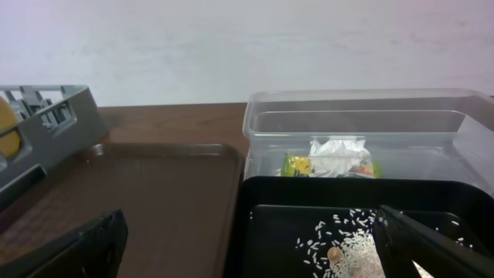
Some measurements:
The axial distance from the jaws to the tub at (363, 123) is 29.0cm.
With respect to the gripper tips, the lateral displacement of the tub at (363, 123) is 18.1cm to the right.
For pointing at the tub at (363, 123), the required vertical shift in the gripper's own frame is down.
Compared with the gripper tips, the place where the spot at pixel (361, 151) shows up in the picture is higher.
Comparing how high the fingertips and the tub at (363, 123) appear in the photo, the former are lower.
